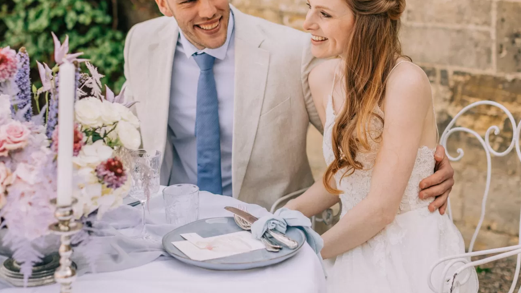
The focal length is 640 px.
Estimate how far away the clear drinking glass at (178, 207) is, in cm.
183.8
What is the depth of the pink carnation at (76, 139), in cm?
140.4
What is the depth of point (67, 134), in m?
1.20
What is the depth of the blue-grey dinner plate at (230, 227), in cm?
161.9
